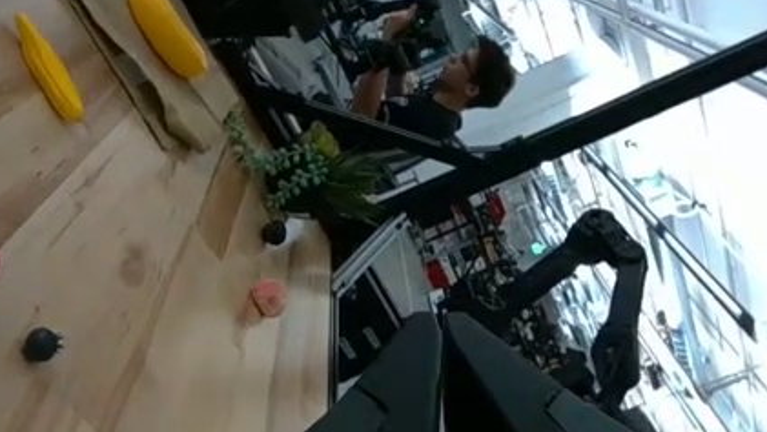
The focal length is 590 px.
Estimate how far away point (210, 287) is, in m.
0.446
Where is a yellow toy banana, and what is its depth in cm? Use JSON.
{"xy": [46, 64], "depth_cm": 34.5}
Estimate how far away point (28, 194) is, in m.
0.303
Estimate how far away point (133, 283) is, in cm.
35.9
